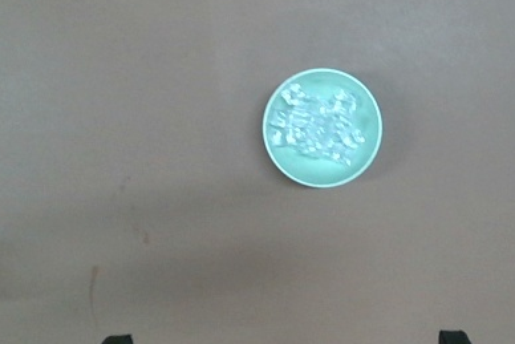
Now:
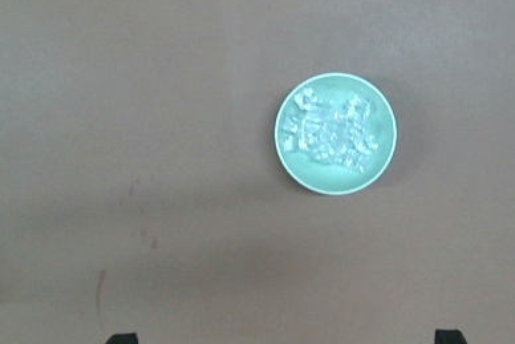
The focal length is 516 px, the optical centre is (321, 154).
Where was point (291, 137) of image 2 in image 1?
[279, 132]
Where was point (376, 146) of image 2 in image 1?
[362, 140]
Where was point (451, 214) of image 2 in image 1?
[437, 205]
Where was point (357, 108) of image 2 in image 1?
[343, 102]
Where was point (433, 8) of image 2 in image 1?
[416, 4]
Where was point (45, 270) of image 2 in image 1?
[38, 267]
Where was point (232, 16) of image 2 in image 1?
[220, 14]
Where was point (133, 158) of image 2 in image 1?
[124, 155]
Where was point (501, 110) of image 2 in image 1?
[483, 103]
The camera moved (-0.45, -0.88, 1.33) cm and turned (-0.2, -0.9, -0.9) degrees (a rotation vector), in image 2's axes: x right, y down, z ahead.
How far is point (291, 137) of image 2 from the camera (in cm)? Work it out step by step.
In image 1: (279, 132)
Lens distortion: small
Without the rotation = (279, 132) rotated by (0.2, 0.9, 0.9) degrees = (288, 130)
Parallax in y = 130 - 137 = -7 px, too small to triangulate
Depth by eye: about 59.5 cm
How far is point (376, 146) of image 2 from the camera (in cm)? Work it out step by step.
In image 1: (362, 140)
Lens distortion: small
Without the rotation = (362, 140) rotated by (0.2, 0.9, 0.9) degrees = (370, 139)
Parallax in y = 139 - 146 = -7 px, too small to triangulate
Depth by eye: about 59.8 cm
